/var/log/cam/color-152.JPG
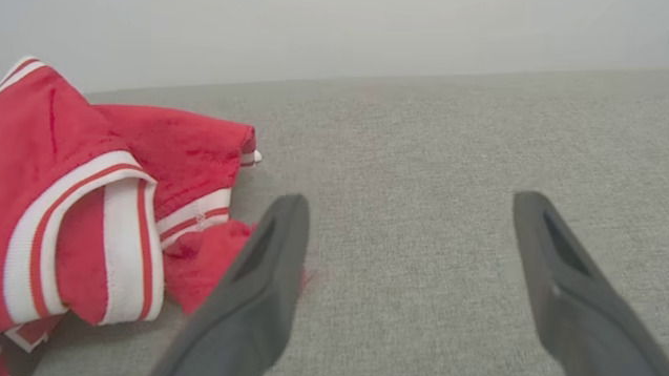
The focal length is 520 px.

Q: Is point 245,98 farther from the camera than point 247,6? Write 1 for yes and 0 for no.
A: 0
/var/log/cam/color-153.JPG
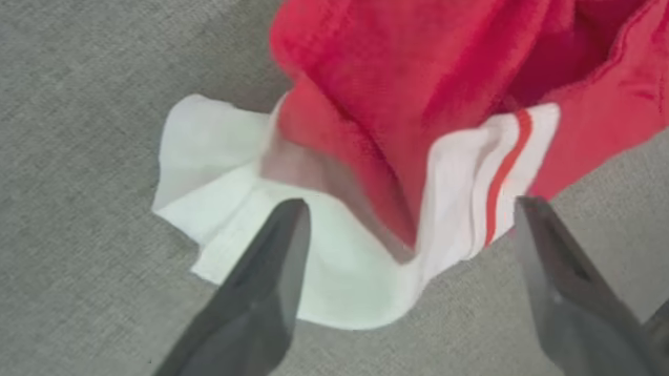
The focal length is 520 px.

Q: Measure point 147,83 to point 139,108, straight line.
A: Just about 0.9 cm.
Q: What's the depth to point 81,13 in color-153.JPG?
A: Point 81,13 in color-153.JPG sits about 16.7 cm away.
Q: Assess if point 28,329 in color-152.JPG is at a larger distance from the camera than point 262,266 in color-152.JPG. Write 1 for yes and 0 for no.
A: 1
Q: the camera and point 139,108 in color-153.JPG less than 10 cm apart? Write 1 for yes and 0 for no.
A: 0
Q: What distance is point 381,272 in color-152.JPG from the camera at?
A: I'd say 25.6 cm.
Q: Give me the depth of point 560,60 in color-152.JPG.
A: Roughly 67.3 cm.
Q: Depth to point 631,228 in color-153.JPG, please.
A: Looks like 23.8 cm.
